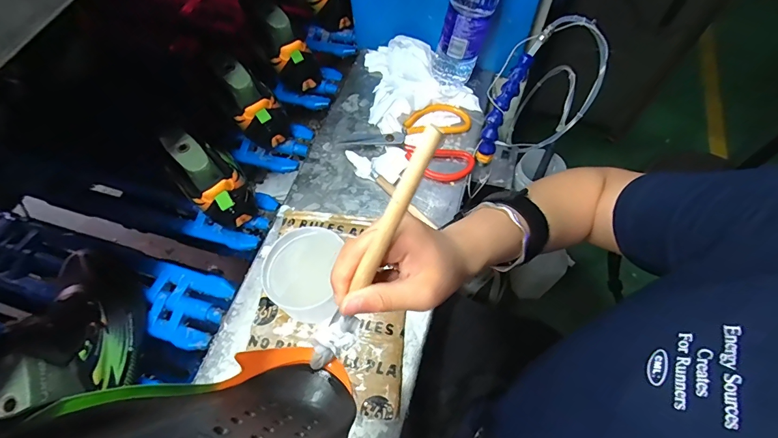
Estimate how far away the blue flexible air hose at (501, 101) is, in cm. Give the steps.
Endpoints: (526, 52), (479, 161)
Physical size ≈ 16.2 cm
Apparent size = √((526 − 479)² + (161 − 52)²) = 119 px
Focal length ≈ 380 px
Distance = focal length × physical size ÷ apparent size = 380 × 16.2 ÷ 119 = 51.7 cm
